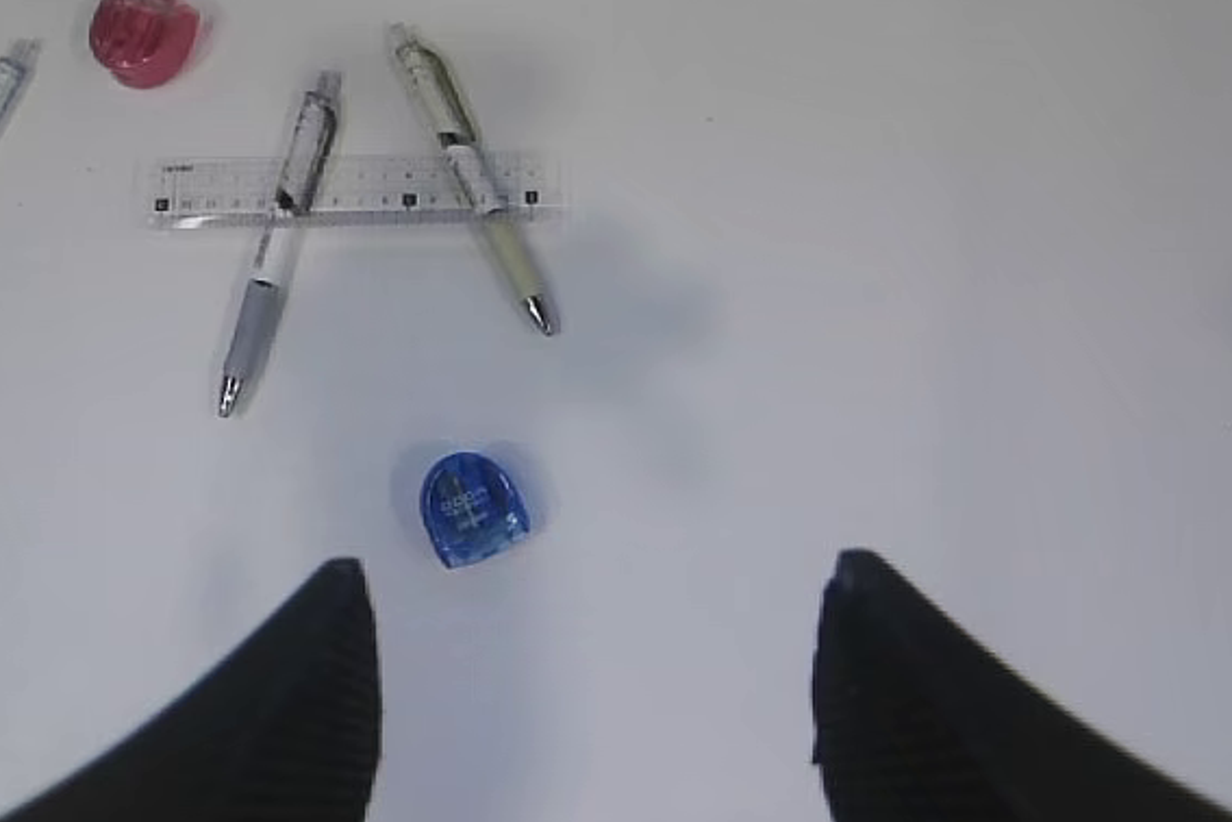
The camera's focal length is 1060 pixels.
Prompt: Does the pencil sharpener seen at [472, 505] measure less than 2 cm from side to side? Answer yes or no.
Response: no

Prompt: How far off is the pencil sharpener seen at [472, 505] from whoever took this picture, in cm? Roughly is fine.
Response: I'd say 40 cm.

